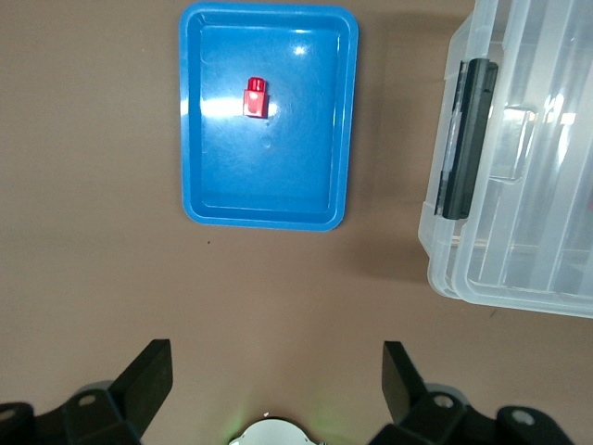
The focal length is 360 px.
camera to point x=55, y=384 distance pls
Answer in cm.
71.4 cm
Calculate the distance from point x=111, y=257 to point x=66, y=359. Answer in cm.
24.4 cm
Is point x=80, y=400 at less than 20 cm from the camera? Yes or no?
yes
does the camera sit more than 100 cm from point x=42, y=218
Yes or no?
no
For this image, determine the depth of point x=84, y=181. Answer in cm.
61.2 cm
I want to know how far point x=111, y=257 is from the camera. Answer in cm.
64.3 cm
